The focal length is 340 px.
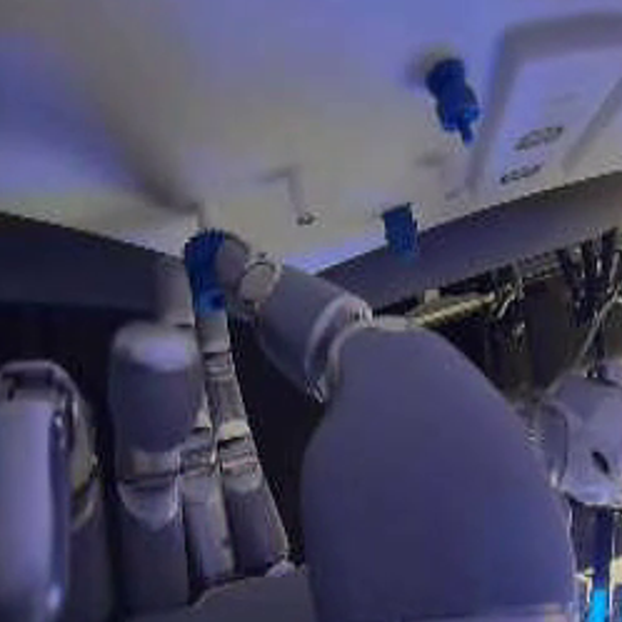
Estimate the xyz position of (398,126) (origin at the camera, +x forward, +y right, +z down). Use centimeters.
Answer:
(12.6, 3.5, -6.0)

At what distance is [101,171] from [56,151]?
0.018 m

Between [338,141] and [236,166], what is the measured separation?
0.040 meters

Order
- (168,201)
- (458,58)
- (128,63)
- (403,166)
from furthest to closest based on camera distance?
(403,166), (168,201), (458,58), (128,63)

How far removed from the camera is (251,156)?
0.119 meters

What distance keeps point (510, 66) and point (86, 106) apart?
12.7 cm

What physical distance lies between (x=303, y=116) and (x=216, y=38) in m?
0.042

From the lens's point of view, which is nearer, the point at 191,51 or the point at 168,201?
the point at 191,51

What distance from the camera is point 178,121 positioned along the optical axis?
9.0cm

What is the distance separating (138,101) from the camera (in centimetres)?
7.7

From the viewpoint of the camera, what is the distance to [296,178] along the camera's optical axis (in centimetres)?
14.3

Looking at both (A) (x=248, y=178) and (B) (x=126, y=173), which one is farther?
(A) (x=248, y=178)

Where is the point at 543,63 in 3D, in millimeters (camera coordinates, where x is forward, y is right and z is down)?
(87, 76, -68)

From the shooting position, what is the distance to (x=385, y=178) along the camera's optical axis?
165 millimetres

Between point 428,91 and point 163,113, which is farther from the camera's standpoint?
point 428,91

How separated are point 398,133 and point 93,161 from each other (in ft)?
0.368

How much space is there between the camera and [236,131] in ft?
0.341

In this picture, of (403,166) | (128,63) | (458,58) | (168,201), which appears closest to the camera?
(128,63)

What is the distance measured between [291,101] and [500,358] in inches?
90.15

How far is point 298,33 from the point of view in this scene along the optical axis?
7.7cm

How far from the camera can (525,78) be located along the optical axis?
94mm

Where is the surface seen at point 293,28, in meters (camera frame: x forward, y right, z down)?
(0.075, -0.004, -0.057)

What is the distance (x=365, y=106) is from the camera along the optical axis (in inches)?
4.38
